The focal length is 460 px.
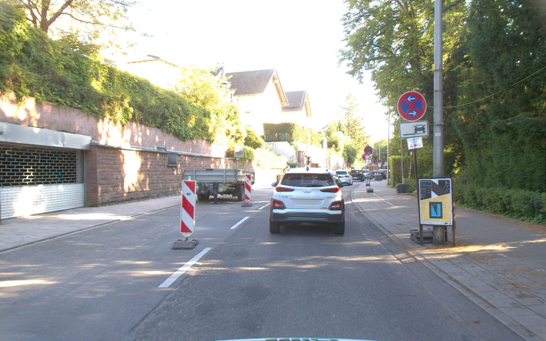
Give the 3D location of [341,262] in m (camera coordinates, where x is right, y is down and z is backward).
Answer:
(1.08, 1.51, -7.70)

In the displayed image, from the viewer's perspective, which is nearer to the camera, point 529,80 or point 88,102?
point 529,80

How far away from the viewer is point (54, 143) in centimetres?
1520

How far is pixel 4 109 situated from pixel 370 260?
37.3 ft

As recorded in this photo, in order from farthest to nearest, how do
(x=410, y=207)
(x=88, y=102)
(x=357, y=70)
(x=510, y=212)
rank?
1. (x=357, y=70)
2. (x=88, y=102)
3. (x=410, y=207)
4. (x=510, y=212)

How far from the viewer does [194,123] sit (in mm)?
31211

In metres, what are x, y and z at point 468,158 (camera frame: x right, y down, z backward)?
(7.10, -0.35, -17.05)

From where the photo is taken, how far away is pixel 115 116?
807 inches

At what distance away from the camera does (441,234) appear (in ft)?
32.4

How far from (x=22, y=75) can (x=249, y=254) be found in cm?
1031

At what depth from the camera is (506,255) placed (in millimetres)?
7543

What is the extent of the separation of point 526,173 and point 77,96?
15.4 meters

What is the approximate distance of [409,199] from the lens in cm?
2118

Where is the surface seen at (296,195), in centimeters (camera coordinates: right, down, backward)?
(42, 60, -1032)

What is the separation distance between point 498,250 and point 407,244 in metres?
1.68

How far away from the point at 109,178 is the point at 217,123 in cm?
1929

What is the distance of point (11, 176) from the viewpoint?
13509 millimetres

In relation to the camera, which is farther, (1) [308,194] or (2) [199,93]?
(2) [199,93]

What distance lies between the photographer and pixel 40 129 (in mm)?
14390

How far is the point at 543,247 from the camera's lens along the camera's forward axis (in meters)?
8.06

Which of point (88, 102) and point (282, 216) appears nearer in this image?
point (282, 216)

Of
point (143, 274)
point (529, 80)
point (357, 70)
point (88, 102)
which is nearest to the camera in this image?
point (143, 274)

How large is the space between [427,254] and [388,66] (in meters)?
19.1
